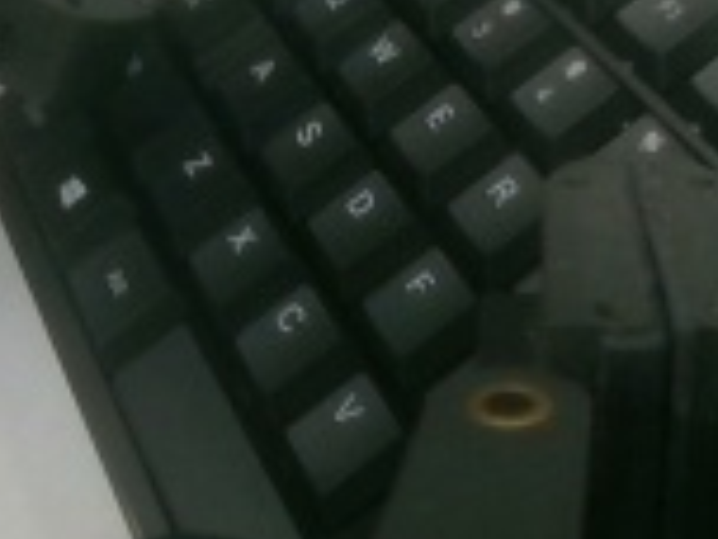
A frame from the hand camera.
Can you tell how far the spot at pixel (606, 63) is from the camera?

161 mm.

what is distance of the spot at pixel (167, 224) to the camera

182 mm.

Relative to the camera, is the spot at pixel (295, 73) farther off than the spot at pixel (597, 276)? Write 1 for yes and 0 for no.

1

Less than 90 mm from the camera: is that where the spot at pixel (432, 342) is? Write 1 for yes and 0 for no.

0

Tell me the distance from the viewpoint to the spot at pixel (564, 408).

67 mm.

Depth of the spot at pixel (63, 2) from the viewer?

170 mm.

